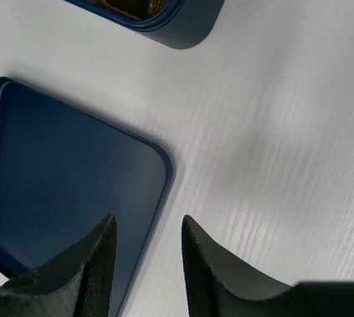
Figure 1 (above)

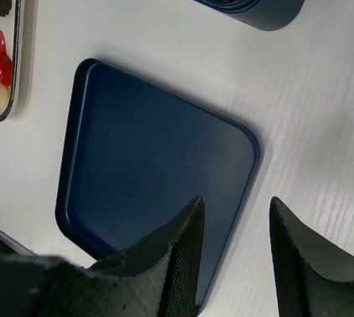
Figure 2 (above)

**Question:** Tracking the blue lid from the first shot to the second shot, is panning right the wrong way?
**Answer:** No

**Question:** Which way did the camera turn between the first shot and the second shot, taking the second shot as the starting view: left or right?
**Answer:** Right

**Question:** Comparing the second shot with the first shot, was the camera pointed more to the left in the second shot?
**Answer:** Yes

